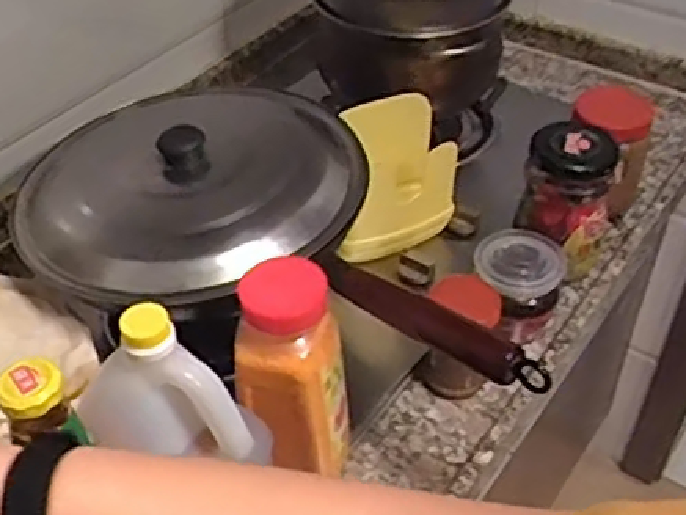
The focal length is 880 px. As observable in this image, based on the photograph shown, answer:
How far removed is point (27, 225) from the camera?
811 mm

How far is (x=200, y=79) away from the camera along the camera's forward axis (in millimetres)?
1227

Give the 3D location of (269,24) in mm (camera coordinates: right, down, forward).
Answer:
(-111, -350, 1310)

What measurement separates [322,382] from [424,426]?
0.583 feet

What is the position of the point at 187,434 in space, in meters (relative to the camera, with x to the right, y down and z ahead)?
(-0.107, 0.121, 0.597)

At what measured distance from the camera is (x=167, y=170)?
2.650ft

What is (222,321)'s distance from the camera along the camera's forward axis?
74.3 cm

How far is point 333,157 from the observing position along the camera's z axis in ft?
2.787

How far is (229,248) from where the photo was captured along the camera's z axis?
2.503 ft

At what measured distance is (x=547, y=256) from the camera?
0.880 metres

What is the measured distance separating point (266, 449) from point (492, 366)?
17.3 cm

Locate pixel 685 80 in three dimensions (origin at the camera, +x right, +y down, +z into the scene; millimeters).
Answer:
(532, -275, 1386)

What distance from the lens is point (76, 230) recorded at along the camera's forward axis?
31.33 inches

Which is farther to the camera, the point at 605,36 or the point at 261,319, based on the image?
the point at 605,36

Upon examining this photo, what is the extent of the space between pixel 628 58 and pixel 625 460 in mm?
921

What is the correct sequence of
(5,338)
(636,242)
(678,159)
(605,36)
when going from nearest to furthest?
(5,338) → (636,242) → (678,159) → (605,36)

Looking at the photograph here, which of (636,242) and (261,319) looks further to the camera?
(636,242)

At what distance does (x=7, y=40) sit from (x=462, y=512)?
3.311ft

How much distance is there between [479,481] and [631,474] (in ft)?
4.206

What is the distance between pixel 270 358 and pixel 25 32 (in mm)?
705

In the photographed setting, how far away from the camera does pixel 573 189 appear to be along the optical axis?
0.886 m

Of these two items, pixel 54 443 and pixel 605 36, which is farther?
pixel 605 36

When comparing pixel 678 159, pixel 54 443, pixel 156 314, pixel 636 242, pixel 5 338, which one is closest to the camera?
pixel 54 443
